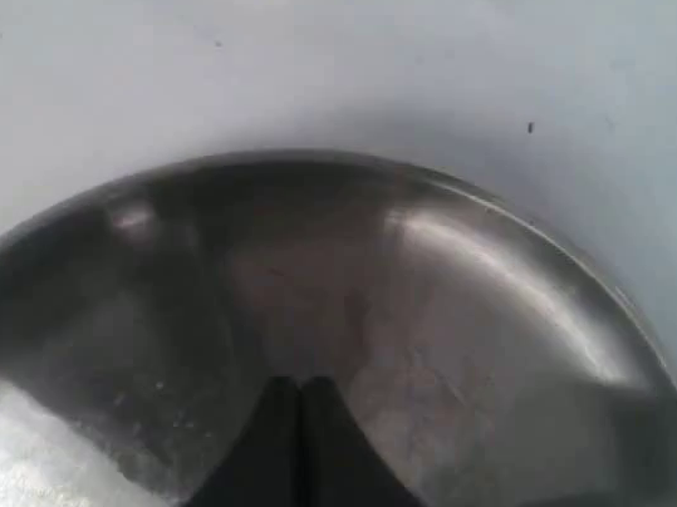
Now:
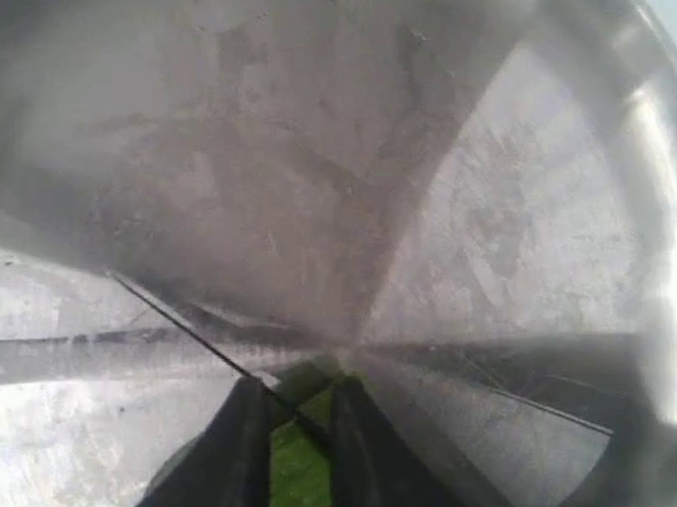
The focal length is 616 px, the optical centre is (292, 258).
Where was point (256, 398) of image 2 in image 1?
on the gripper
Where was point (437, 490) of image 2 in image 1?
on the gripper
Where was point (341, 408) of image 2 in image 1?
on the gripper
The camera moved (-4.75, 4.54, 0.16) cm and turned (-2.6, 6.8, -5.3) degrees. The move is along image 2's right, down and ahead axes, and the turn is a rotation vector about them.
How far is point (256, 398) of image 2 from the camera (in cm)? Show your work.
Match in image 1: it moves with the camera, so can't triangulate
Depth: about 10.5 cm
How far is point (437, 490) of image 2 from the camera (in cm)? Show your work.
Match in image 1: it moves with the camera, so can't triangulate
Depth: about 7.9 cm
